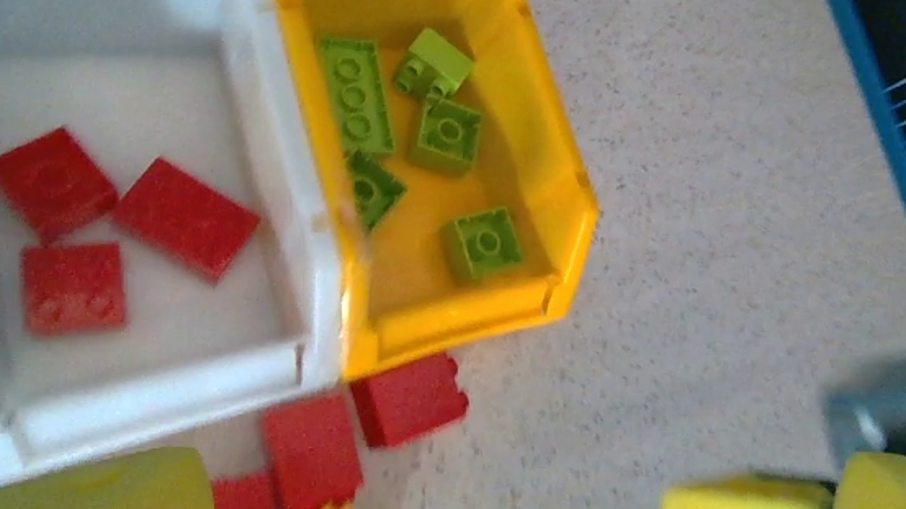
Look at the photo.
you're the gripper. is the white bin at pixel (154, 405) less than 38 centimeters from your fingertips? (yes/no)
yes
In this wrist-cam shot, is the yellow bin at pixel (545, 187) on the left or the right side of the fingers?
right
Where does the red brick at pixel (406, 396) sit, left or right, with respect to the gripper?
left
How far should the end effector advance along its axis to be level with the yellow bin at pixel (545, 187) in cm? Leave out the unit.
22.0
tcp to the red brick at pixel (406, 396) along the approach axis, how far
Measure in cm. Leave out the unit.
14.7
